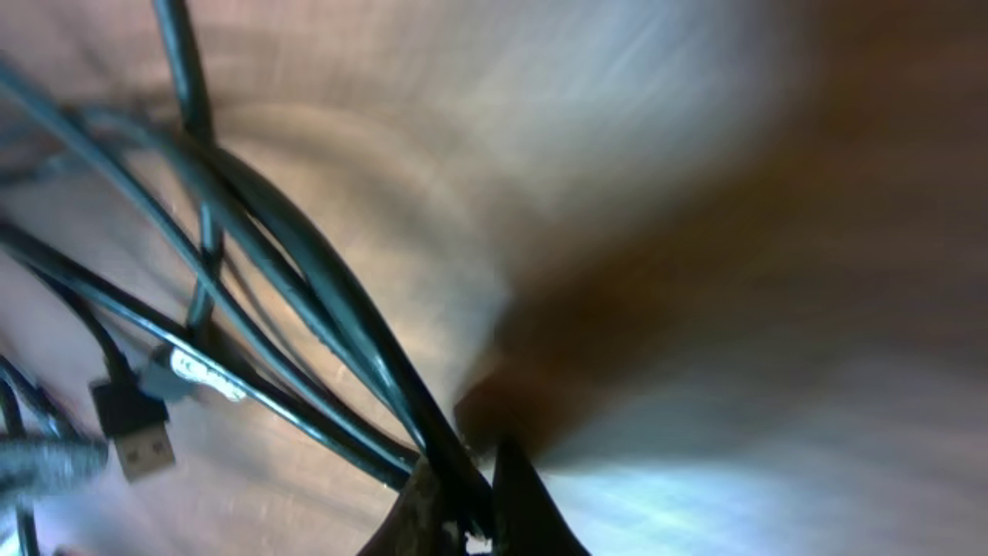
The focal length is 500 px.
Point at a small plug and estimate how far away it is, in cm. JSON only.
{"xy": [131, 414], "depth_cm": 13.8}
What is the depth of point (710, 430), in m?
0.07
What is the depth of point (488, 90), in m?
0.06
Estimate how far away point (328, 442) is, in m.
0.12
